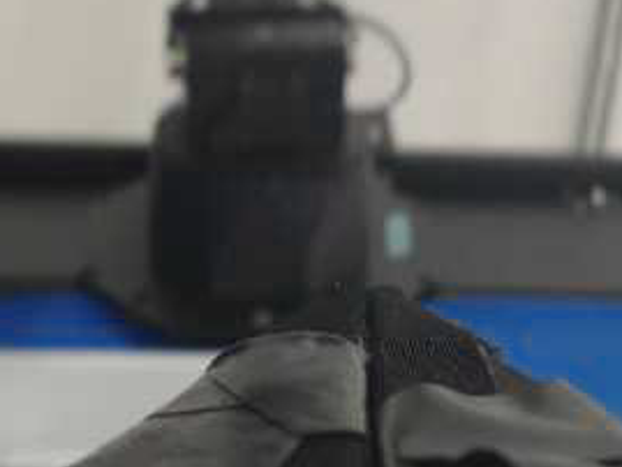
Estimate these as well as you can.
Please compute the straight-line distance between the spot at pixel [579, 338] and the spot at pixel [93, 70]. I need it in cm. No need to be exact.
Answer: It comes to 87 cm.
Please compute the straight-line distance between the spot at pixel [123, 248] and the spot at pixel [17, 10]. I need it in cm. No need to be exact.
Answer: It comes to 73 cm.
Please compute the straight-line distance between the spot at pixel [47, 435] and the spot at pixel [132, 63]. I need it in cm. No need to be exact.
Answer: It comes to 89 cm.
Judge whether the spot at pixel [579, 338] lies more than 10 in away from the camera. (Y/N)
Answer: Y
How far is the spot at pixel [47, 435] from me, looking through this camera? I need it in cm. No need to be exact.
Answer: Its depth is about 73 cm.
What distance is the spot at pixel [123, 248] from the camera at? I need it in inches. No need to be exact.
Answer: Close to 34 in.
